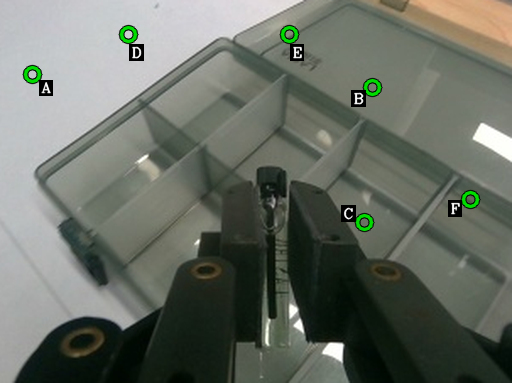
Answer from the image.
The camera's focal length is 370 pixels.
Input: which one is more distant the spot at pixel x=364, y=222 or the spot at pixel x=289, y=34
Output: The spot at pixel x=289, y=34
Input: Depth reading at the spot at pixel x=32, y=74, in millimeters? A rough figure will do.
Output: 261 mm
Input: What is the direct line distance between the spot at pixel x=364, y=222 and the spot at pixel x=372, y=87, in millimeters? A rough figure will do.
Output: 100 mm
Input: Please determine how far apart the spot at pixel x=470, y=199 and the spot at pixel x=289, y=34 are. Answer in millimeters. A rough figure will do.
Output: 171 mm
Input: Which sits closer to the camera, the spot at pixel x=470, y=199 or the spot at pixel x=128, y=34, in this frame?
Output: The spot at pixel x=470, y=199
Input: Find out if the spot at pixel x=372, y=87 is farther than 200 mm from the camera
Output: Yes
